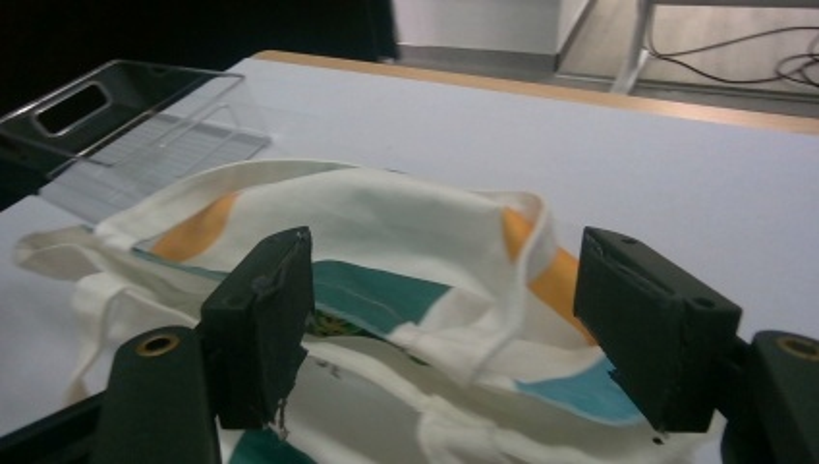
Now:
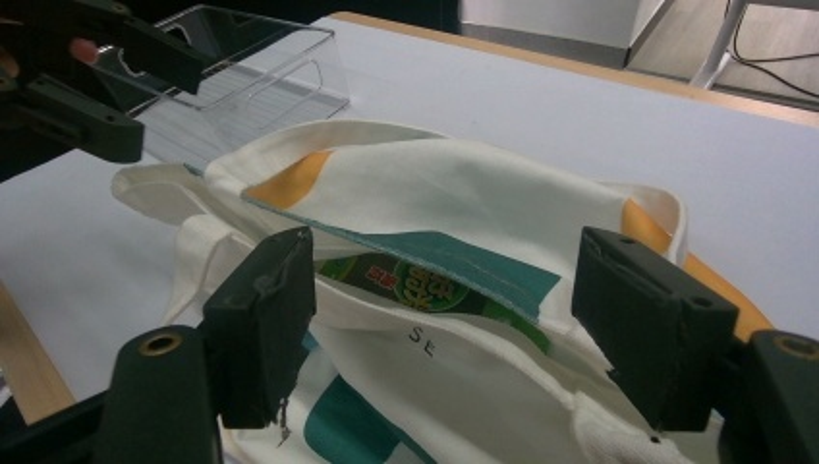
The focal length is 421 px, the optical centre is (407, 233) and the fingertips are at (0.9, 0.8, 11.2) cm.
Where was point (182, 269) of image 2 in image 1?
[81, 328]
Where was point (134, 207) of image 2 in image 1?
[38, 272]
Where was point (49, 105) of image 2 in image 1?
out of view
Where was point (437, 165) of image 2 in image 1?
[336, 195]
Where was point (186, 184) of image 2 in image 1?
[86, 244]
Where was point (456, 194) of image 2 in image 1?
[358, 220]
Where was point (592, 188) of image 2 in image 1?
[472, 200]
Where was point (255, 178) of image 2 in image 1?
[152, 231]
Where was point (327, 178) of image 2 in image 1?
[236, 220]
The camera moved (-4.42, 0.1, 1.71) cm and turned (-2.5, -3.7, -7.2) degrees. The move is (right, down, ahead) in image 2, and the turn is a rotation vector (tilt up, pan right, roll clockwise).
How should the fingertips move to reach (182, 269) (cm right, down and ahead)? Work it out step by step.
In image 1: (81, 328)
Lens distortion: small
Corrected for the turn = (81, 328) rotated by (2.5, 3.7, 7.2) degrees = (117, 267)
Parallax in x = 117 - 182 = -65 px
Pixels from centre = 117 - 407 = -290 px
Depth = (focal length × move right - pixels from centre × move ahead) / parallax = (421 × (-4.42) - (-290) × 1.71) / (-65) = (-1860.82 - (-495.9)) / (-65) = -1364.92 / (-65) = 21.0 cm
Right of the camera = (x - centre x) × depth / focal length = (182 - 407) × 21.0 / 421 = -11.2 cm
Down from the camera = (y - centre y) × depth / focal length = (269 - 233) × 21.0 / 421 = 1.8 cm
Offset = (right, down, depth) - fingertips = (-11.2, 1.8, 21.0) - (0.9, 0.8, 11.2) = (-12.1, 1.0, 9.8) cm
Between the fingers? no
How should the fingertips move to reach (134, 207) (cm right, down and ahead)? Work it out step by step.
In image 1: (38, 272)
Lens distortion: small
Corrected for the turn = (38, 272) rotated by (2.5, 3.7, 7.2) degrees = (83, 210)
Parallax in x = 83 - 134 = -51 px
Pixels from centre = 83 - 407 = -324 px
Depth = (focal length × move right - pixels from centre × move ahead) / parallax = (421 × (-4.42) - (-324) × 1.71) / (-51) = (-1860.82 - (-554.04)) / (-51) = -1306.78 / (-51) = 25.6 cm
Right of the camera ≈ -16.8 cm
Down from the camera ≈ -1.6 cm
Offset = (right, down, depth) - fingertips = (-16.8, -1.6, 25.6) - (0.9, 0.8, 11.2) = (-17.7, -2.4, 14.4) cm
Between the fingers? no
